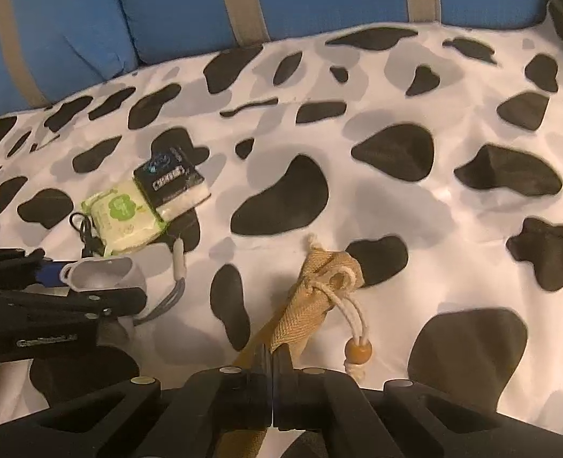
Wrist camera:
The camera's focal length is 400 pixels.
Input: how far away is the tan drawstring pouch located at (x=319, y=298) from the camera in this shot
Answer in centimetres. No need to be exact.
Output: Approximately 16 centimetres
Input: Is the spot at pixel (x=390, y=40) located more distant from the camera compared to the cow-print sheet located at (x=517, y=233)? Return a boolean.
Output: True
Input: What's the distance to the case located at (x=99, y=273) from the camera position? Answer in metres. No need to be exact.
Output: Approximately 0.26 metres
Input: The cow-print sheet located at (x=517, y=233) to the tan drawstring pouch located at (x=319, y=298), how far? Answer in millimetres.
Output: Approximately 164 millimetres
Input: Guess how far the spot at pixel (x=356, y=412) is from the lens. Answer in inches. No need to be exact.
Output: Approximately 3 inches
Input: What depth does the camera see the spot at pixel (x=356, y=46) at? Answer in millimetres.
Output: Approximately 414 millimetres
